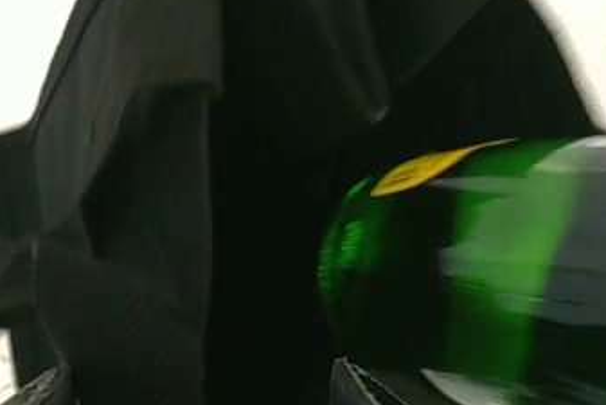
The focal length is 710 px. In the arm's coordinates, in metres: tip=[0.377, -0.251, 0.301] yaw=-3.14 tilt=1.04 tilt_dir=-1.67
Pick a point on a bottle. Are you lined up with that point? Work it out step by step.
Bottle: at (587, 279)
Where the gripper would land if it went straight down: (200, 384)
Offset right in the picture ~ 0.067 m
Offset up in the picture ~ 0.019 m
Picture right, in the arm's axes = (cos(yaw), sin(yaw)) = (cos(-3.14), sin(-3.14)) = (-1.000, -0.002)
Picture up, in the arm's axes = (-sin(yaw), cos(yaw)) = (0.002, -1.000)
Move = offset right * picture right + offset up * picture up = 0.067 * (-1.000, -0.002) + 0.019 * (0.002, -1.000) = (-0.067, -0.019) m
Goal = tip + move = (0.377, -0.251) + (-0.067, -0.019) = (0.310, -0.270) m
Length of the move = sqrt((-0.067)**2 + (-0.019)**2) = 0.070 m
Lined up (within 0.02 m)? 0.070 >= 0.02, so no
